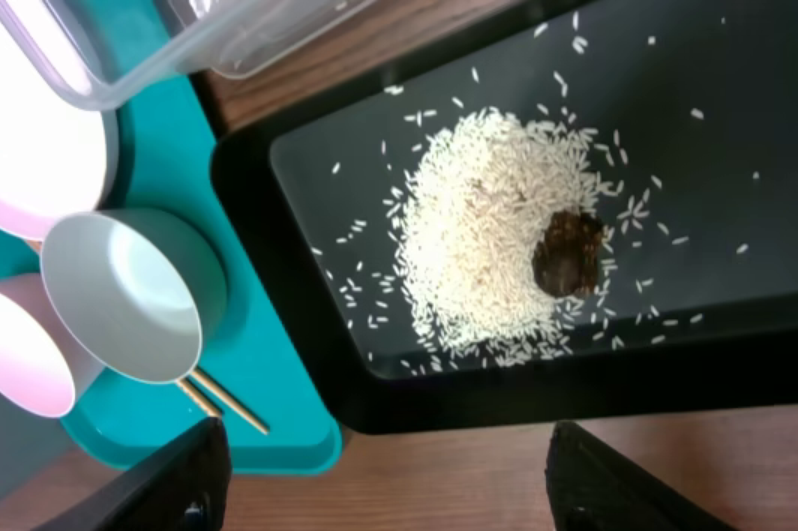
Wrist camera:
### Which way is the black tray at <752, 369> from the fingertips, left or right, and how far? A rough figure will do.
About 17 centimeters right, I think.

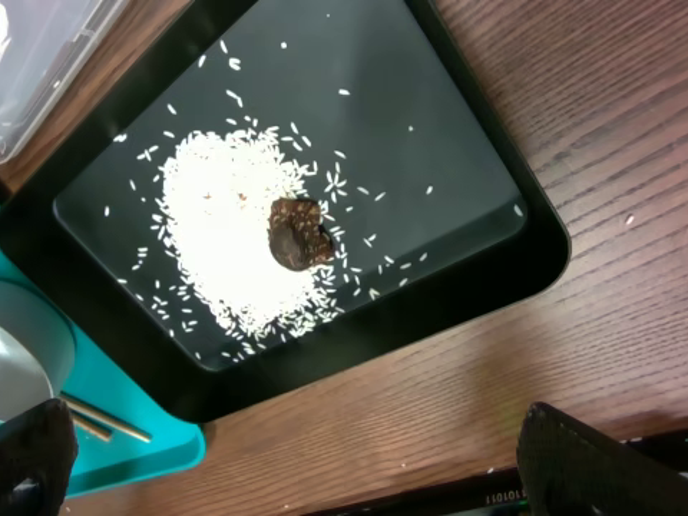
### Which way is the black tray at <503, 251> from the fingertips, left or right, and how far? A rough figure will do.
About 11 centimeters right, I think.

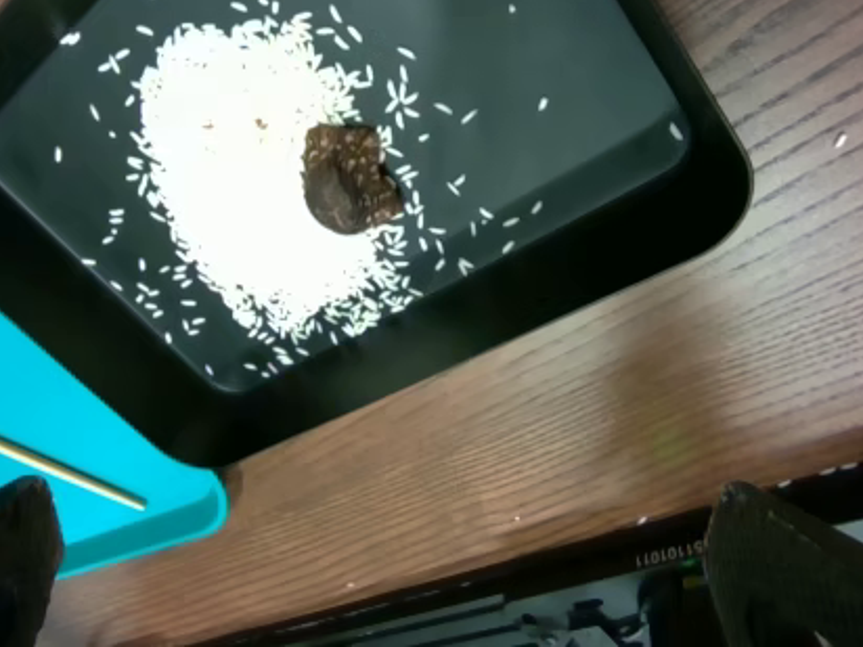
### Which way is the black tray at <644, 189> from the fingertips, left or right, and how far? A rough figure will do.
About 9 centimeters right, I think.

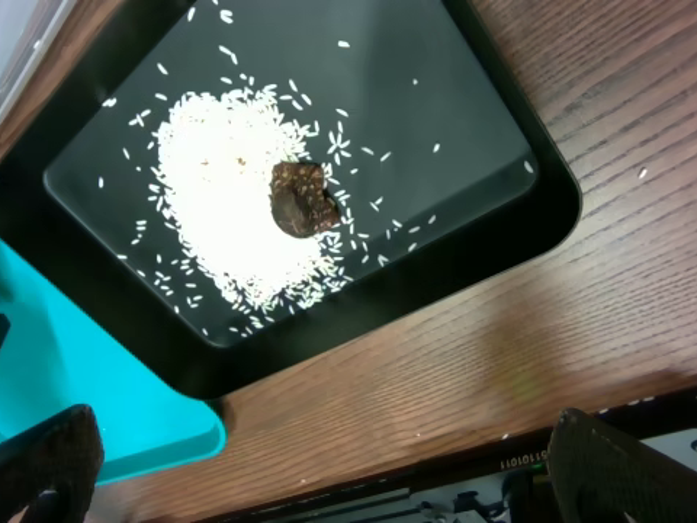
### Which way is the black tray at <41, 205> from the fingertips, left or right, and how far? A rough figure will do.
About 18 centimeters left, I think.

